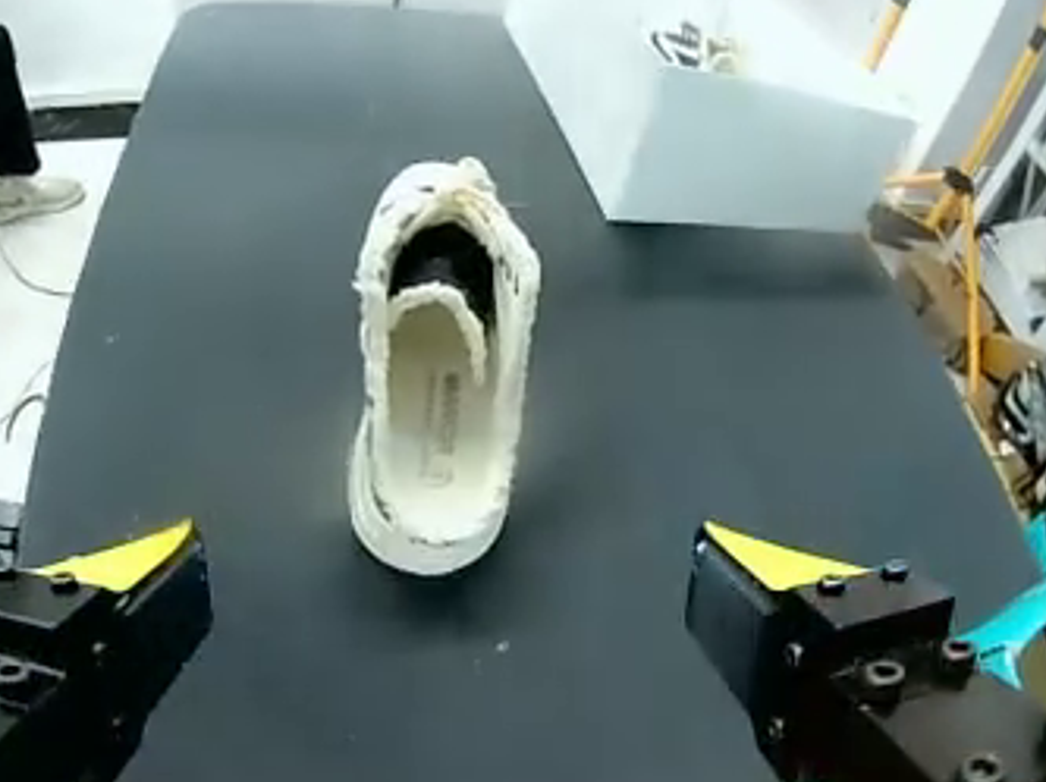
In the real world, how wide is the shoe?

~0.075 meters

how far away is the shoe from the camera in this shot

~0.319 meters

